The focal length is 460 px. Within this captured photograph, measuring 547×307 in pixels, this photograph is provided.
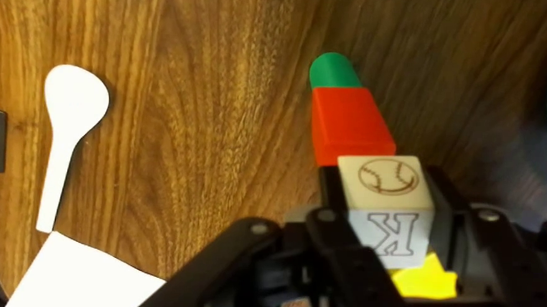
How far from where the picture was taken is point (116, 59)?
0.948 ft

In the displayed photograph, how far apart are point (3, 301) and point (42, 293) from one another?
3.741 feet

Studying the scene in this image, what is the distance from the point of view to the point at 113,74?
0.964 ft

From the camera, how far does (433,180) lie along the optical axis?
151mm

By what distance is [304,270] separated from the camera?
0.120 metres

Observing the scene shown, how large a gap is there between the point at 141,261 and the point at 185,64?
17.6cm

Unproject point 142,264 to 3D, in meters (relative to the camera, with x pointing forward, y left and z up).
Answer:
(0.378, 0.106, -0.090)

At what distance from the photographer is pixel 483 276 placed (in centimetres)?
10.3

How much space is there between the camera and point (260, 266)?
0.112m

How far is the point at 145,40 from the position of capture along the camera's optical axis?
28.2 cm

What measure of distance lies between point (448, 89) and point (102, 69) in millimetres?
224

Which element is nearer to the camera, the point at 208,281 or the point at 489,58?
the point at 208,281

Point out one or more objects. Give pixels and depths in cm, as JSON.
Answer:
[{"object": "white spoon", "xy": [66, 138], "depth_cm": 30.8}, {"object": "bench", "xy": [224, 42], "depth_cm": 28.3}, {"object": "orange block", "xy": [351, 123], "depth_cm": 19.7}, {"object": "green block", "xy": [333, 71], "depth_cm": 26.1}, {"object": "wooden block", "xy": [390, 216], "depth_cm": 14.4}]

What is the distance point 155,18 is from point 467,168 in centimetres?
23.9

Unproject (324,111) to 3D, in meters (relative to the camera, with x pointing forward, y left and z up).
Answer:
(0.207, -0.023, 0.019)

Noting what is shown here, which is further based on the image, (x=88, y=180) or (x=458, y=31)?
(x=88, y=180)

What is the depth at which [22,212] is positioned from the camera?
350mm
